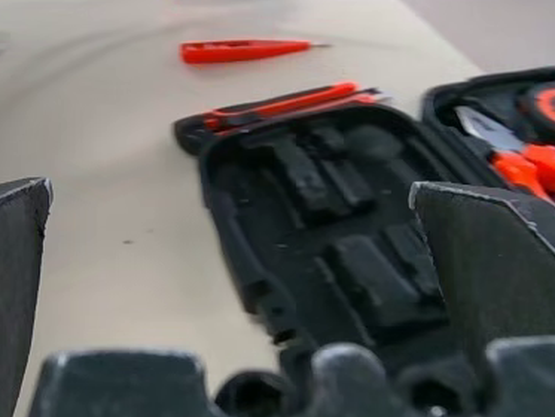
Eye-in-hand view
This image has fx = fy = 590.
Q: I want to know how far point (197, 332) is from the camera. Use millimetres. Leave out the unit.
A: 273
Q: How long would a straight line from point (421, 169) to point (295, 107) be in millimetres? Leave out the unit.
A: 92
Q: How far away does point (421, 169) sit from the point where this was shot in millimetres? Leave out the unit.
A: 346
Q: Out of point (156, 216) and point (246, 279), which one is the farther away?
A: point (156, 216)
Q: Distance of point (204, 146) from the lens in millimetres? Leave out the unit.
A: 332
